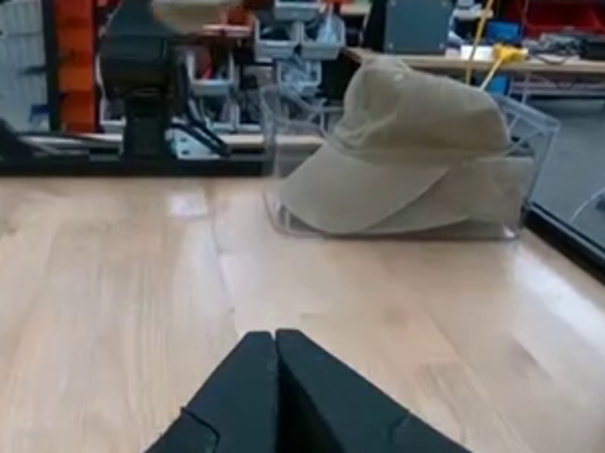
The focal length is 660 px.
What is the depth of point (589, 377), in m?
0.40
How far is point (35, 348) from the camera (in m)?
0.41
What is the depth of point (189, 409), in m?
0.08
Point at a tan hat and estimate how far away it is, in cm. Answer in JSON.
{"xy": [411, 172], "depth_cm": 56.6}
